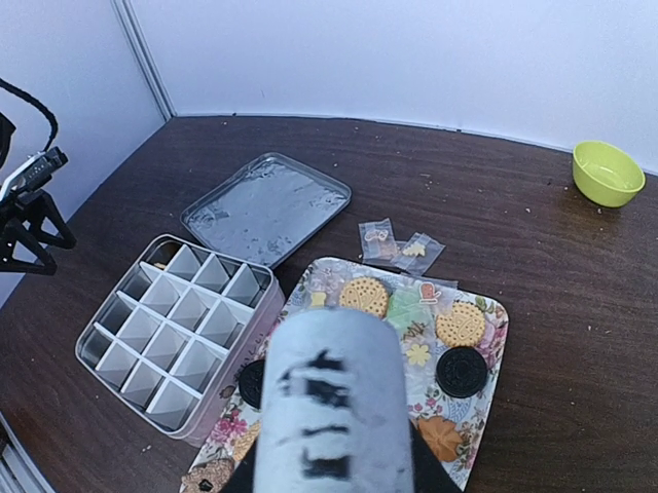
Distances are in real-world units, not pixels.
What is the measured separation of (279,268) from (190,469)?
238 mm

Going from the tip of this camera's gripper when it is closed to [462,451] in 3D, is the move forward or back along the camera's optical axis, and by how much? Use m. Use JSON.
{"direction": "forward", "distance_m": 0.143}

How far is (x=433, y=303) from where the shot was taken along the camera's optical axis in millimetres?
319

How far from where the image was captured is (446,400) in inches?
10.53

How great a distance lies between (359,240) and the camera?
409mm

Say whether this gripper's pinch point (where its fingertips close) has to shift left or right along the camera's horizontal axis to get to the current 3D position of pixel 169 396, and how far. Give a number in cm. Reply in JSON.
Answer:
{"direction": "left", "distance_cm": 14.8}

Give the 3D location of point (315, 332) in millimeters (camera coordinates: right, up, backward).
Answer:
(-5, -22, -84)

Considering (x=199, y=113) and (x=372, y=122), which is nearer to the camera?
(x=372, y=122)

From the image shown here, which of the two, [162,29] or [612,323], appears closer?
[612,323]

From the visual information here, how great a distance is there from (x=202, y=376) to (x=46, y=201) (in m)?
0.302

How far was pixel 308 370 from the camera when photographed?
7.6 cm

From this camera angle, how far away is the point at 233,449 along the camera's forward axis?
261 millimetres

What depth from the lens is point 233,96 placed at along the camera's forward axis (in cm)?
68.7

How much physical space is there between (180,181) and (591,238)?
0.628 m

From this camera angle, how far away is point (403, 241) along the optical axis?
0.393 metres

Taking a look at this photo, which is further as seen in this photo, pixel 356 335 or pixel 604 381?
pixel 604 381

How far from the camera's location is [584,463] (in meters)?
0.203

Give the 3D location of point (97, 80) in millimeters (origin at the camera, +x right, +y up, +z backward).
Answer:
(-524, 361, -589)

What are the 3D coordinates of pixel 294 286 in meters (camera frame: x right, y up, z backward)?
(-0.043, -0.046, -0.379)

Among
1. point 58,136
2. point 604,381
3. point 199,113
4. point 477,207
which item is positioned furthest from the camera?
point 199,113

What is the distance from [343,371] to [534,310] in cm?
31.1

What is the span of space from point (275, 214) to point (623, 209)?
1.618 ft

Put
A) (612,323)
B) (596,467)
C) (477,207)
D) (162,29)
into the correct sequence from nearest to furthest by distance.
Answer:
(596,467), (612,323), (477,207), (162,29)

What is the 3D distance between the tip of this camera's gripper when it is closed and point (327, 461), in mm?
36

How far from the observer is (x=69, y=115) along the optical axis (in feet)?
1.810

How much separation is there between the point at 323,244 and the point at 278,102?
0.394 meters

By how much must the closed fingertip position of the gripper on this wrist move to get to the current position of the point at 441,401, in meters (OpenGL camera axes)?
(0.090, -0.080, -0.176)
